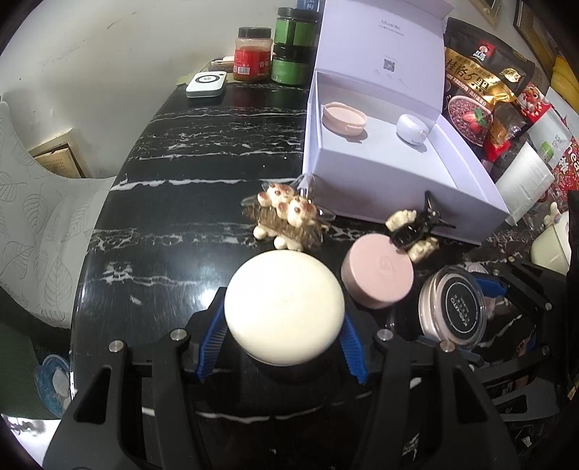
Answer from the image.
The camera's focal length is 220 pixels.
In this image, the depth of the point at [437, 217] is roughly 14 cm.
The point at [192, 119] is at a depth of 25 cm.
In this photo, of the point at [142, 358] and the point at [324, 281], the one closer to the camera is the point at [142, 358].
